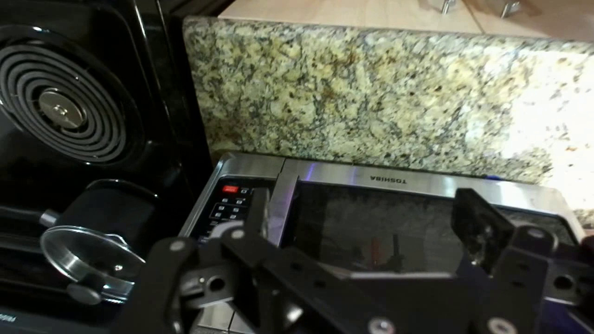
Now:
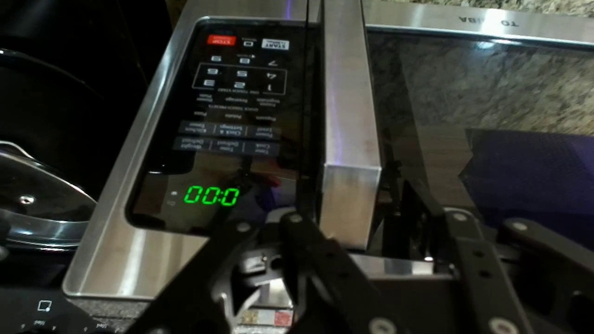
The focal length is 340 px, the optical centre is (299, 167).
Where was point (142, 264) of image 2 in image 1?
hidden
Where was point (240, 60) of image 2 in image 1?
[237, 201]
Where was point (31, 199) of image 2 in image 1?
[120, 267]
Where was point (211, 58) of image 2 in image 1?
[222, 200]
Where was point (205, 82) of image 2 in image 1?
[216, 214]
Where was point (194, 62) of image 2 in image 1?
[213, 202]
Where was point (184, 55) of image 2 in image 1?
[208, 198]
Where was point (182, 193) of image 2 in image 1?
hidden
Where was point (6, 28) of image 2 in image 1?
[125, 170]
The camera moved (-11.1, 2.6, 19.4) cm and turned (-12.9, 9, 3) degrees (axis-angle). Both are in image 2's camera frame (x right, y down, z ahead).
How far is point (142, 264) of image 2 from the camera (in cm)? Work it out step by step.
Same point in image 1: hidden, so can't triangulate
Depth ≈ 14.8 cm
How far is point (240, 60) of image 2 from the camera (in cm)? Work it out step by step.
Same point in image 1: (237, 201)
Lens distortion: small
Corrected for the turn = (237, 201) rotated by (12.9, -9, -3) degrees = (179, 129)
Shift in y = 129 - 60 = 69 px
Pixels from centre = 129 - 167 = -38 px
Depth = (focal length × move down - pixels from centre × move ahead) / shift = (340 × 2.6 - (-38) × 19.4) / 69 = (884 - (-737.2)) / 69 = 1621.2 / 69 = 23.5 cm
